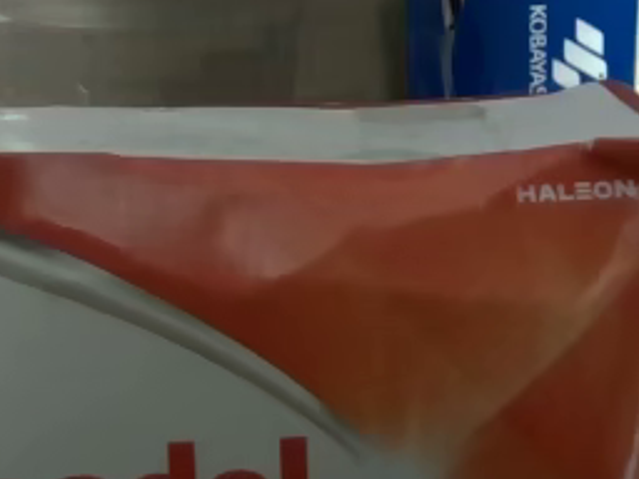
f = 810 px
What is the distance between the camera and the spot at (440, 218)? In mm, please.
60 mm
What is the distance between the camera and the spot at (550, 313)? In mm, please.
62 mm
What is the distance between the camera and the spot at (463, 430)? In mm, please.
63 mm
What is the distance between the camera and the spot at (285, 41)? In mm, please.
150 mm
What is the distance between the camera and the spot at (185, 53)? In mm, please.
149 mm
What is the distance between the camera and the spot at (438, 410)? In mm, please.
62 mm
